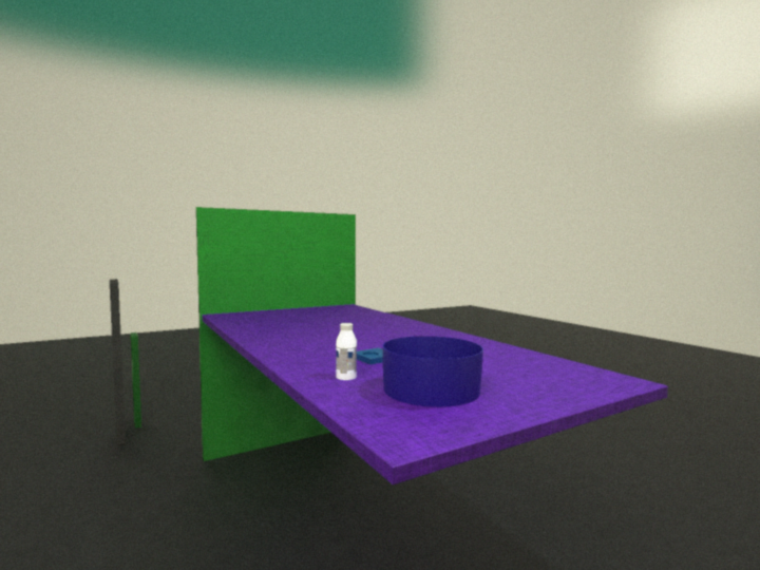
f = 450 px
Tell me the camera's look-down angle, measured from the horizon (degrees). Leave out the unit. 5
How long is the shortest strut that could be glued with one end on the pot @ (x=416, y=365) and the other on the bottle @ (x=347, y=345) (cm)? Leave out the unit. 8
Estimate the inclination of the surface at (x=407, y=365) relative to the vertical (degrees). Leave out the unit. 1
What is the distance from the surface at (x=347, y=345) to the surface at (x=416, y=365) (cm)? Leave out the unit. 23
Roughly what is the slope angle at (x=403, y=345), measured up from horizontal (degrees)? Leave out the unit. 89
